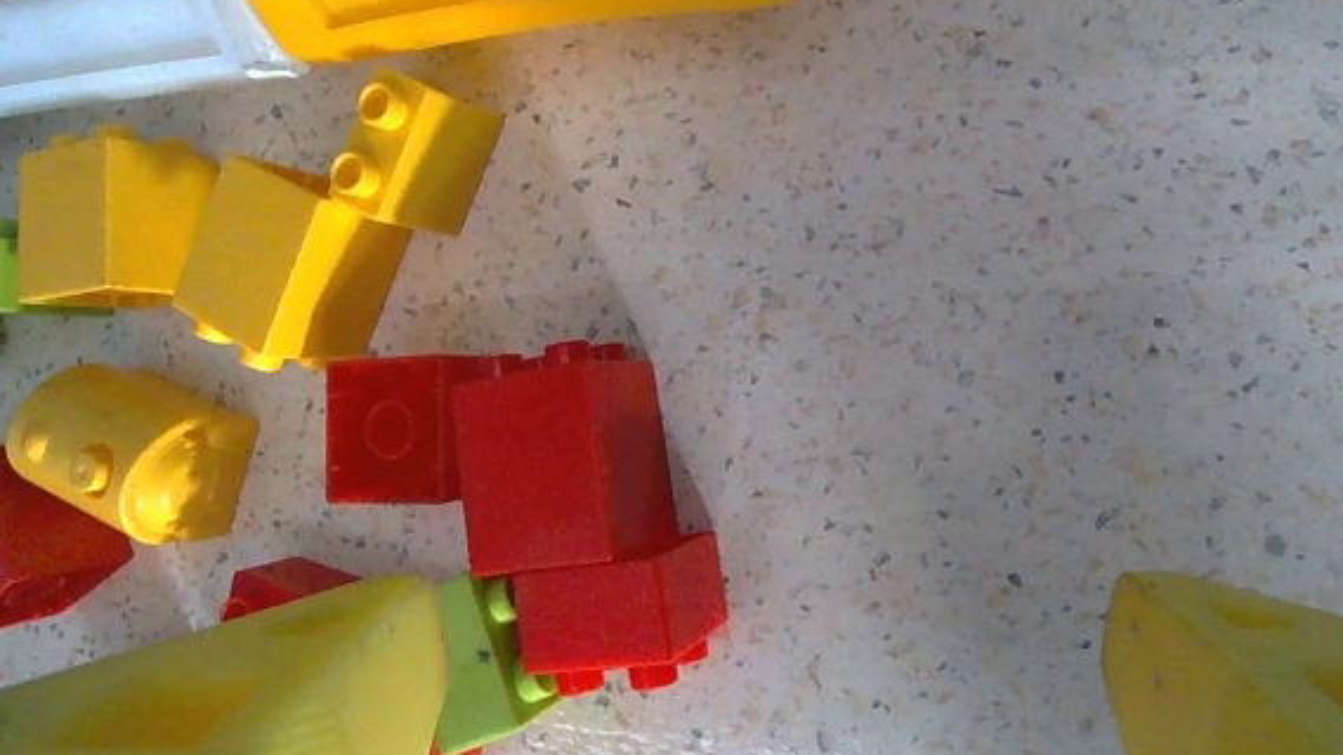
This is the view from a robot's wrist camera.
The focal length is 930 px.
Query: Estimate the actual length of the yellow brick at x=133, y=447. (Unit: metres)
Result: 0.056 m
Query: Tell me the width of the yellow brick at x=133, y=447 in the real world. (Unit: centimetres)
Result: 3.7 cm
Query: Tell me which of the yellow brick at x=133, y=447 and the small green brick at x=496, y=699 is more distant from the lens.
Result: the yellow brick
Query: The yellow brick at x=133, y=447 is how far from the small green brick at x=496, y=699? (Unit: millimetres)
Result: 114 mm
